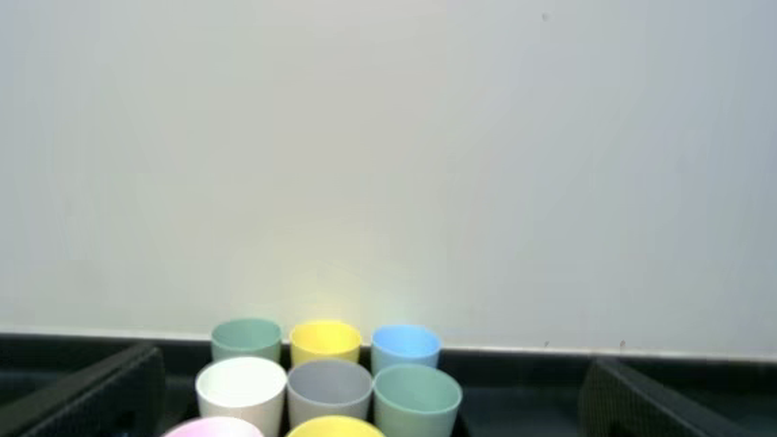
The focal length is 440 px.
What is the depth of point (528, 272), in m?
0.525
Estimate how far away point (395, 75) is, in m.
0.463
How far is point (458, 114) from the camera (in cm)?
47.5
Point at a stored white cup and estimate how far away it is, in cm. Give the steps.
Position in the image: (241, 383)
Edge pixels: (197, 394), (281, 409)
Size in the image = sqrt((281 - 197)^2 + (409 - 394)^2) = 85 px
Actual size: about 7.4 cm
Depth = focal length * actual size / size in the image = 440 * 7.4 / 85 = 38.3 cm
